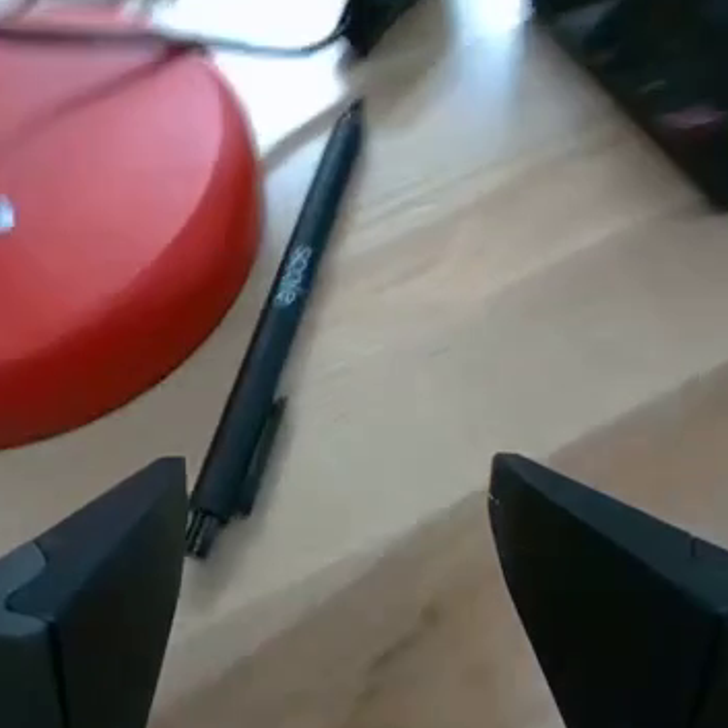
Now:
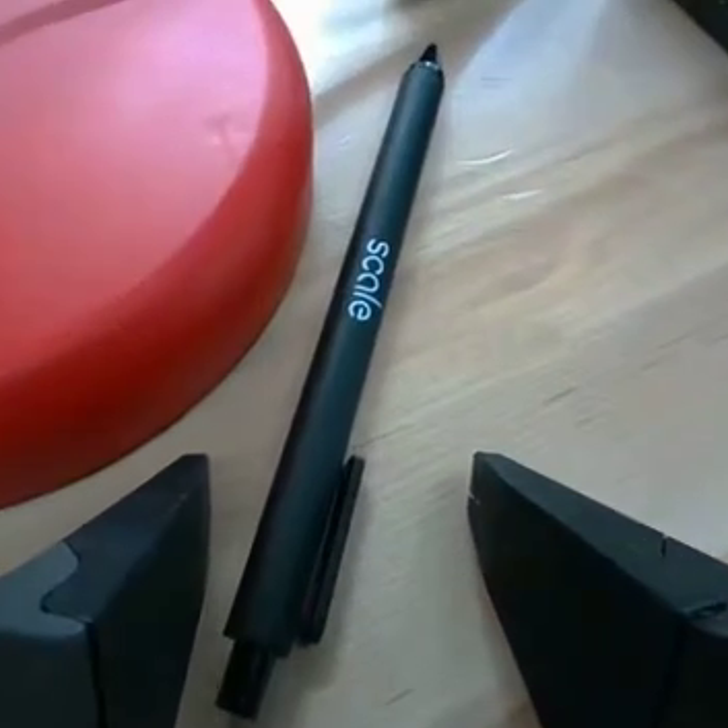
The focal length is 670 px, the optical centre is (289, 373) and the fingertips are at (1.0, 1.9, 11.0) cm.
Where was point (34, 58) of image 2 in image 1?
[61, 139]
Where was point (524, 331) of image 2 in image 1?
[418, 305]
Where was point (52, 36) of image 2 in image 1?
[72, 122]
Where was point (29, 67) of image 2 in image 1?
[58, 144]
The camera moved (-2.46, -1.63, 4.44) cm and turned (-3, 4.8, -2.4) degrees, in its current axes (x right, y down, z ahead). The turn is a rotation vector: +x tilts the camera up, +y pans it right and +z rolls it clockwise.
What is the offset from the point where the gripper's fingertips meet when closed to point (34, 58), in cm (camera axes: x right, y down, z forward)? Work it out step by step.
Same point in image 1: (61, 139)
Lens distortion: small
With the camera's turn undone = (61, 139) rotated by (3, -4.8, 2.4) degrees = (2, 79)
Parallax in x = 2 - 34 = -32 px
Pixels from centre = 2 - 289 = -287 px
Depth = (focal length * move right - pixels from centre * move ahead) / parallax = (670 * (-2.46) - (-287) * 4.44) / (-32) = (-1648.2 - (-1274.28)) / (-32) = -373.92 / (-32) = 11.7 cm
Right of the camera = (x - centre x) * depth / focal length = (34 - 289) * 11.7 / 670 = -4.5 cm
Down from the camera = (y - centre y) * depth / focal length = (58 - 373) * 11.7 / 670 = -5.5 cm
From the fingertips = (right, down, depth) - fingertips = (-4.5, -5.5, 11.7) - (1.0, 1.9, 11.0) = (-5.5, -7.4, 0.7) cm
Between the fingers? no
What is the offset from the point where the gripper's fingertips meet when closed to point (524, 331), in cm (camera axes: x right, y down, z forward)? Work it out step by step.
Same point in image 1: (418, 305)
Lens distortion: small
With the camera's turn undone = (418, 305) rotated by (3, -4.8, 2.4) degrees = (365, 275)
Parallax in x = 365 - 524 = -159 px
Pixels from centre = 365 - 289 = 76 px
Depth = (focal length * move right - pixels from centre * move ahead) / parallax = (670 * (-2.46) - 76 * 4.44) / (-159) = (-1648.2 - 337.44) / (-159) = -1985.64 / (-159) = 12.5 cm
Right of the camera = (x - centre x) * depth / focal length = (524 - 289) * 12.5 / 670 = 4.4 cm
Down from the camera = (y - centre y) * depth / focal length = (331 - 373) * 12.5 / 670 = -0.8 cm
From the fingertips = (right, down, depth) - fingertips = (4.4, -0.8, 12.5) - (1.0, 1.9, 11.0) = (3.4, -2.7, 1.5) cm
Between the fingers? no
